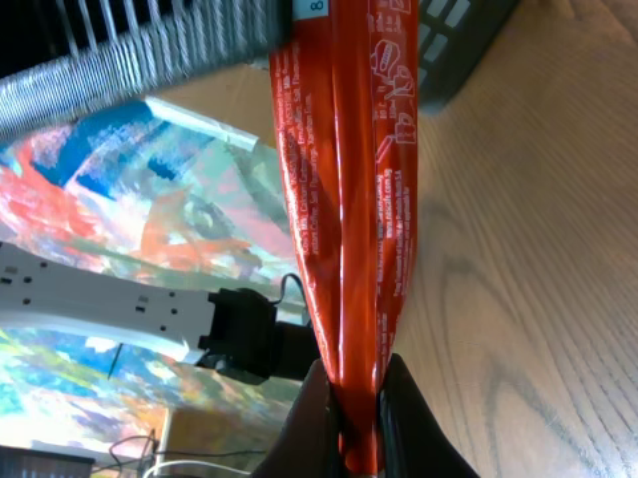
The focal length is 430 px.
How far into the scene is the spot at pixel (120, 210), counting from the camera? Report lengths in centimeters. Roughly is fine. 105 cm
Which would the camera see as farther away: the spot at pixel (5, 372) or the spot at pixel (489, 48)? the spot at pixel (5, 372)
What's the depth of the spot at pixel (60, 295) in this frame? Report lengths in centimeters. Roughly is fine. 39 cm
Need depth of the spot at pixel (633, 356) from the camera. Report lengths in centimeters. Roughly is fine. 22 cm
